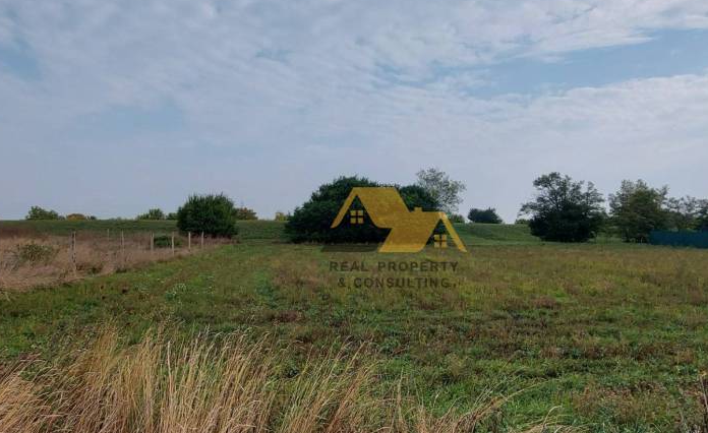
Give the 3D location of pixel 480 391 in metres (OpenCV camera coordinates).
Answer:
(1.11, 1.53, 3.94)

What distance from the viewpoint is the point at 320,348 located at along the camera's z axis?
17.9 feet

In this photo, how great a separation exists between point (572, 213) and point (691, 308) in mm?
41827

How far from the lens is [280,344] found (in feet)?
18.6

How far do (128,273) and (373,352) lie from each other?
11.1 metres

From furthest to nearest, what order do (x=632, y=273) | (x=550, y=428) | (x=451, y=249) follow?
(x=451, y=249), (x=632, y=273), (x=550, y=428)

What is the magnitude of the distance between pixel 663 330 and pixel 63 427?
7.12 m

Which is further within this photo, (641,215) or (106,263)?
(641,215)

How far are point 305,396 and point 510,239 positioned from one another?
47.6 m

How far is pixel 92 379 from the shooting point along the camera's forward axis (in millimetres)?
3138

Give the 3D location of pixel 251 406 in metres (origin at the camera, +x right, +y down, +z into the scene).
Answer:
(-0.59, 1.13, 2.79)

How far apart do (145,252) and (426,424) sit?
18.6 m

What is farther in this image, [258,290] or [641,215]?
[641,215]

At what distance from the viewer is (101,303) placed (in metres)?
9.00

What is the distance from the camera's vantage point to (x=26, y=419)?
8.92 ft

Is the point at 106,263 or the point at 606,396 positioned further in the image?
the point at 106,263

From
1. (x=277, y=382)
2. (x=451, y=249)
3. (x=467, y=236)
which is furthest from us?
(x=467, y=236)

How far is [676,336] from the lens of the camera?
19.5ft

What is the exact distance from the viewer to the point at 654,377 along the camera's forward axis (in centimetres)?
422

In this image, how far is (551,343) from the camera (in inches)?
225

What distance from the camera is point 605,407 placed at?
10.9 feet

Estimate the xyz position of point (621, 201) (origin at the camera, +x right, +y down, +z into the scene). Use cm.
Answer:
(3356, -176, 5647)

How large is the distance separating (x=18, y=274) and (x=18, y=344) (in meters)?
6.70
